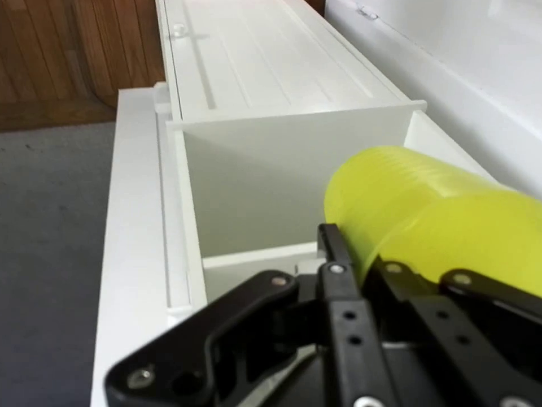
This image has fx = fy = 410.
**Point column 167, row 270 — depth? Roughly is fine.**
approximately 0.75 meters

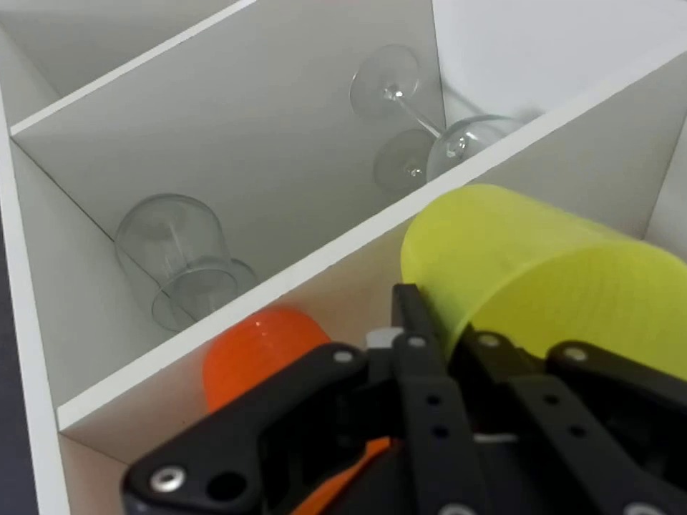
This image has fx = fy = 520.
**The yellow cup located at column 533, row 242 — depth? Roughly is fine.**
approximately 0.15 meters

